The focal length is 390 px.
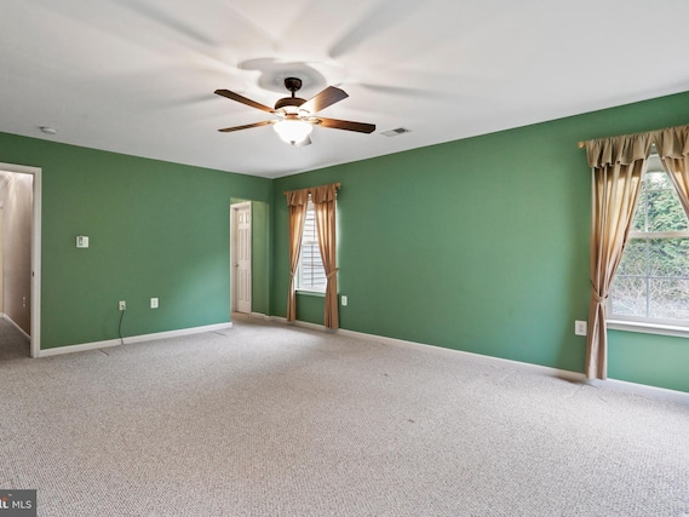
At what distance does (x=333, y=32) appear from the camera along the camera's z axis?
2.28 m

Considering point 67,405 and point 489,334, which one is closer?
point 67,405

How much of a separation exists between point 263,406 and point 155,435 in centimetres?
76

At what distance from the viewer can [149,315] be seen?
515 cm

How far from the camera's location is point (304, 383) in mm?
3481

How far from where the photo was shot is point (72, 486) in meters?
1.91

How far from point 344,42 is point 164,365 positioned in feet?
11.4

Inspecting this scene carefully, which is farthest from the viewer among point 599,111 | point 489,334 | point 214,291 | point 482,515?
point 214,291

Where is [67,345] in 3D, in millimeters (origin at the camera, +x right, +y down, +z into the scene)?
(-3211, 1009, 4468)

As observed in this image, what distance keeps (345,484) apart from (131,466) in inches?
45.9

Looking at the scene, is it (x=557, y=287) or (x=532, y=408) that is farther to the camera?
(x=557, y=287)

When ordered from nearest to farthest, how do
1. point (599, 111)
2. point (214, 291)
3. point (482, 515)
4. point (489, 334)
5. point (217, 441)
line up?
point (482, 515)
point (217, 441)
point (599, 111)
point (489, 334)
point (214, 291)

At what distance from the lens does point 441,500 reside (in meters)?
1.85

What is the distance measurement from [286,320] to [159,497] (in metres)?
4.56

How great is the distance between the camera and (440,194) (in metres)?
4.56

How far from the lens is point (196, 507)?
176cm

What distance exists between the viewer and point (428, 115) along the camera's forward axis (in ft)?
12.0

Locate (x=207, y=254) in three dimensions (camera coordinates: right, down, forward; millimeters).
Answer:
(-2034, -54, 5755)

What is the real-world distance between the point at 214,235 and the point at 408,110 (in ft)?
11.6

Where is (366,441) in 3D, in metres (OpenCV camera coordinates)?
(0.13, 1.13, 2.41)

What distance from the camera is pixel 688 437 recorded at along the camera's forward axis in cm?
251

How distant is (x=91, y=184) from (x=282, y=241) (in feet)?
9.15

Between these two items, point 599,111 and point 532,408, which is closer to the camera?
point 532,408
